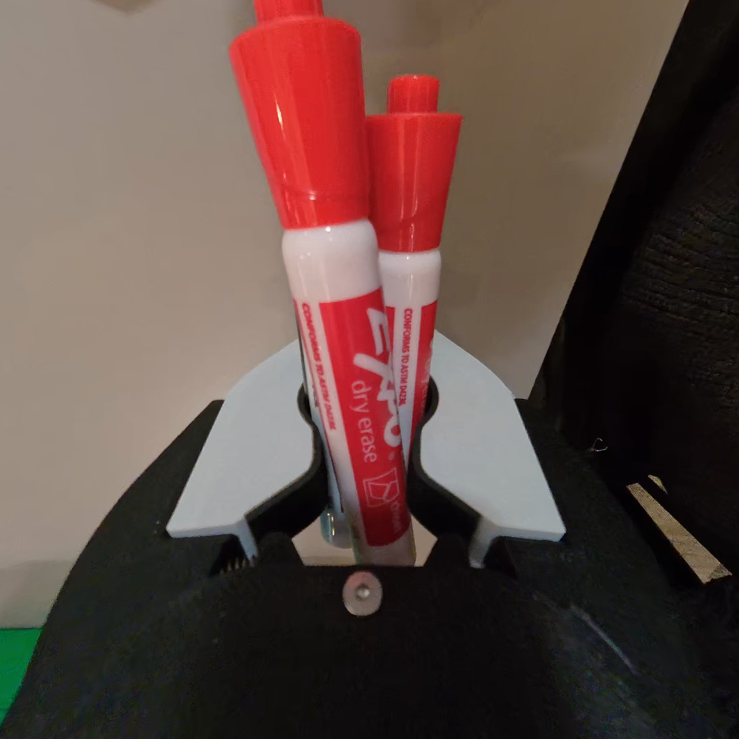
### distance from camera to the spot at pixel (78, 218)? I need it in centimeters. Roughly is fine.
14

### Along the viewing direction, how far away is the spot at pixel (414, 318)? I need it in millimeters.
77

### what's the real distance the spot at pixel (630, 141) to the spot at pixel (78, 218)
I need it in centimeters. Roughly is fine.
24

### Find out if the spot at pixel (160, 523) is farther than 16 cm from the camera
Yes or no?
no

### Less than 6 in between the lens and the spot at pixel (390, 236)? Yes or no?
yes

